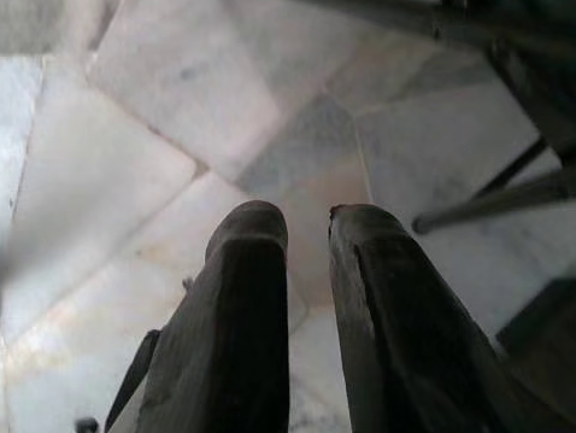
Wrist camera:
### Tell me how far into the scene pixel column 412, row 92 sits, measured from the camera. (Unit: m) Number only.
0.651

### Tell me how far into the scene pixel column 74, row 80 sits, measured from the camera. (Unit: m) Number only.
0.604

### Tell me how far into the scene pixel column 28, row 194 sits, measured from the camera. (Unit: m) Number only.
0.616

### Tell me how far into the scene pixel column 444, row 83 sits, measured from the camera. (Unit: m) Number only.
0.653

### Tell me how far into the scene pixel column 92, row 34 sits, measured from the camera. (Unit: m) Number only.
0.599

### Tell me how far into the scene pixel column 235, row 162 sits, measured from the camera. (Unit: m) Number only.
0.649

